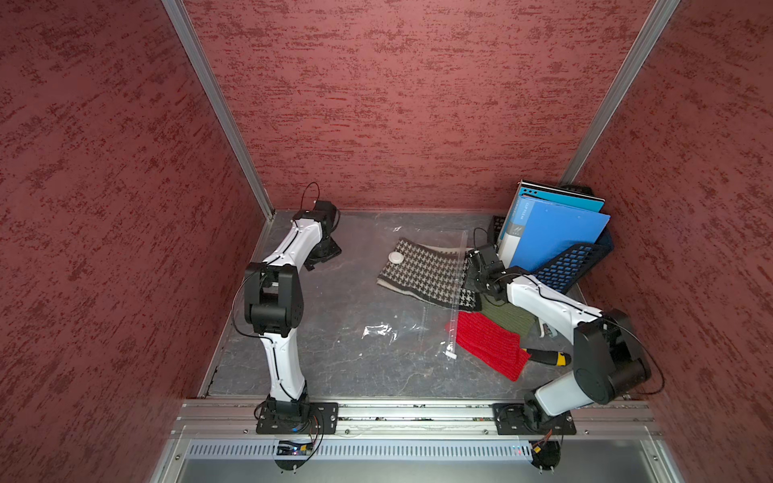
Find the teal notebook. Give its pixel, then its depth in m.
(541, 190), 0.879 m
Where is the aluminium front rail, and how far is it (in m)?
(359, 420), 0.763 m
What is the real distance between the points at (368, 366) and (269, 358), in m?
0.33
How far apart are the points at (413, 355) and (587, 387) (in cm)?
47.7
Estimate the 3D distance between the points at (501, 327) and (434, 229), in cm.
44.2
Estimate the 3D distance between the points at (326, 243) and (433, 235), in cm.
46.8
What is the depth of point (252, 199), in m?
1.15
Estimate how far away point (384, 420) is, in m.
0.76
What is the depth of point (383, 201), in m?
1.23
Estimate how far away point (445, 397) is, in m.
0.79
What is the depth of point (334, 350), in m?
0.87
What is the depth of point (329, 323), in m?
0.92
